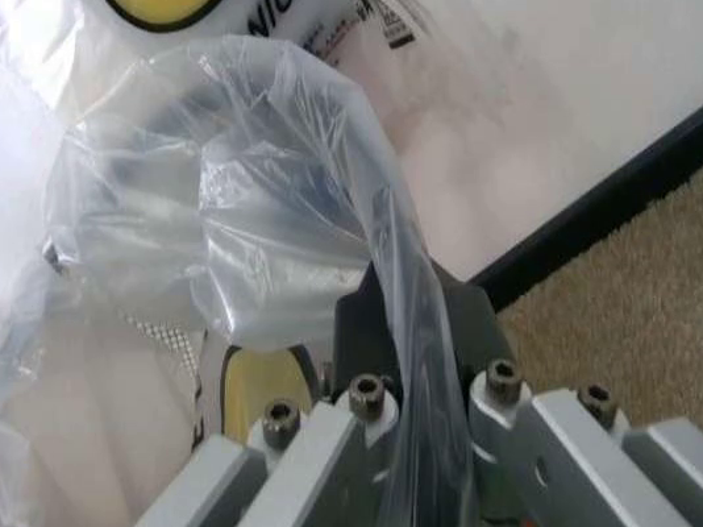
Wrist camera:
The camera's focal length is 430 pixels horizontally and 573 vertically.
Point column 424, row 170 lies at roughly 0.397 m from the camera.
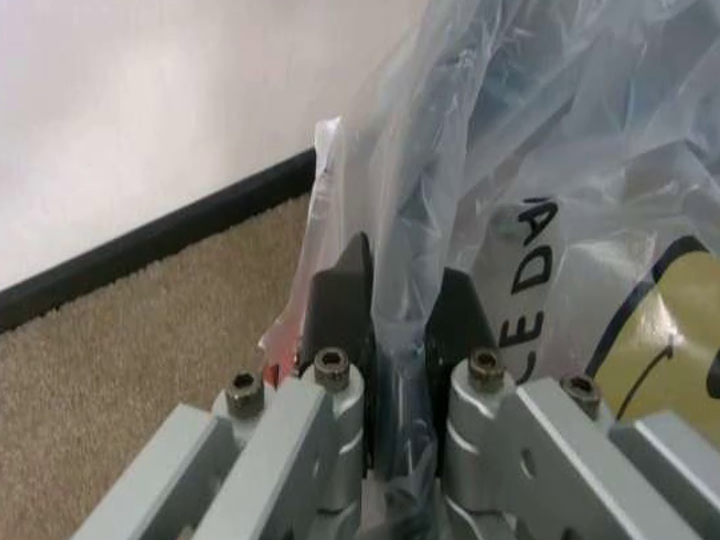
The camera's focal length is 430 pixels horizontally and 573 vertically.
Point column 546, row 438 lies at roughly 0.074 m from the camera.
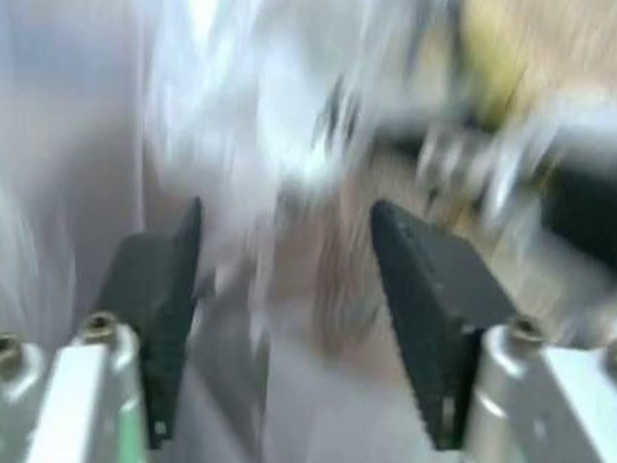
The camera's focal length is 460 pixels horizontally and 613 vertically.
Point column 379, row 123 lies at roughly 0.190 m from the camera.
